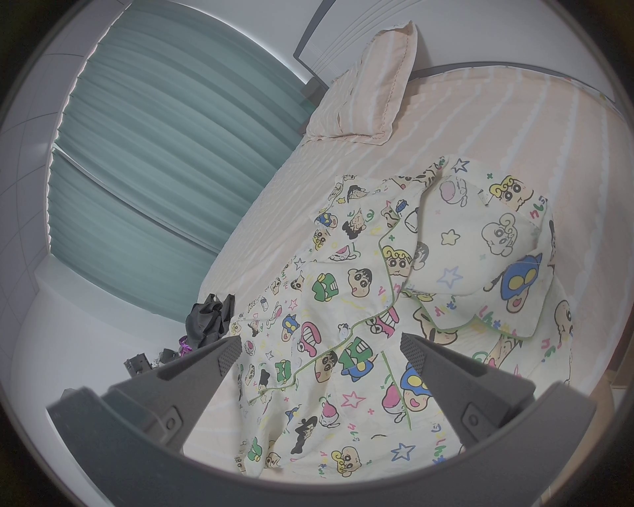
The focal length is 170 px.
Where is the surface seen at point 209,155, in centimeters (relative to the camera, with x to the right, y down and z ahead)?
(-88.9, -81.2, 114.9)

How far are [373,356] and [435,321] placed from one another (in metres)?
0.08

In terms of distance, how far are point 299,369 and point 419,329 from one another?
0.17 m

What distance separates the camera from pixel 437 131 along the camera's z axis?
250mm

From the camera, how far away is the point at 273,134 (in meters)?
1.24

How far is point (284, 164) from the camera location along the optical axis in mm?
1059

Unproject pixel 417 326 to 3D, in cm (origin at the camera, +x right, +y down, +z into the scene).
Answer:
(10.5, 7.5, 15.2)

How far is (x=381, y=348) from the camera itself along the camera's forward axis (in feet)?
0.56

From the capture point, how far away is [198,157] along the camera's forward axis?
112.8 centimetres

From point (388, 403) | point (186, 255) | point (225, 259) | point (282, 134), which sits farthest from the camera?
point (186, 255)

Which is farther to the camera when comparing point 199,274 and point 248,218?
point 199,274

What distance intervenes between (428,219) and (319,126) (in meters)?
0.71

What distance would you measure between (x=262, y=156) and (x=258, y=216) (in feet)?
2.62

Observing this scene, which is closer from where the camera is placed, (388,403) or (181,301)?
(388,403)

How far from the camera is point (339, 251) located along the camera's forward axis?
0.29 meters

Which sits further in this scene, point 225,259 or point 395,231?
point 225,259

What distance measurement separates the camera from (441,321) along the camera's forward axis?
0.424 feet

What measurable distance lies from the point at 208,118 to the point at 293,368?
1662mm

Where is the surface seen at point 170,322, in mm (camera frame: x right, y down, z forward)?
(-2182, 1030, 1962)

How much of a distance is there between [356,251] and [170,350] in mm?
2864

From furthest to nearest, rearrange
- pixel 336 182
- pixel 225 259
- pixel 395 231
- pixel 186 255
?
pixel 186 255 > pixel 225 259 > pixel 336 182 > pixel 395 231

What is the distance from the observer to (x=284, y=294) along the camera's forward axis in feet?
1.15

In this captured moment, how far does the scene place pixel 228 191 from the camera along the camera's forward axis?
4.527ft
